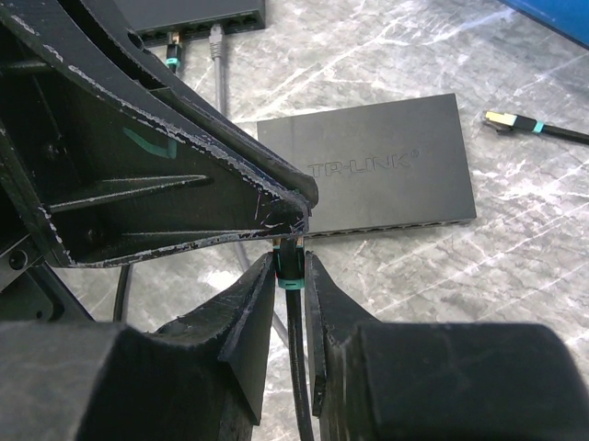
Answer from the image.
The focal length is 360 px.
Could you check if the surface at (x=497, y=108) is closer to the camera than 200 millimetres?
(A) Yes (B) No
(B) No

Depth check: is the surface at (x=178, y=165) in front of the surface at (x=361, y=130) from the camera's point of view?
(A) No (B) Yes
(B) Yes

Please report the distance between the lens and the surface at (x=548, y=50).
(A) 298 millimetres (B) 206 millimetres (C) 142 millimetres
(A) 298 millimetres

